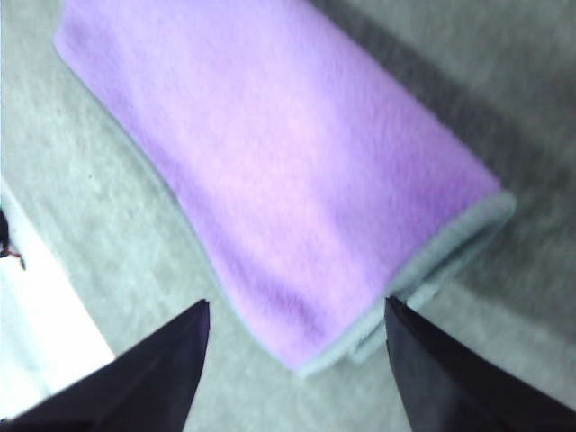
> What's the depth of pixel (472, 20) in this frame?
11.4 centimeters.
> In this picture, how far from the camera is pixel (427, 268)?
11.5 centimeters.
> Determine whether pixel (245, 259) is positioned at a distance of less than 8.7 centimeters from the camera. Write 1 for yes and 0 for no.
0
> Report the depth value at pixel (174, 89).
19.5 centimeters.
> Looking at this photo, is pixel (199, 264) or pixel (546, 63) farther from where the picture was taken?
Pixel (199, 264).
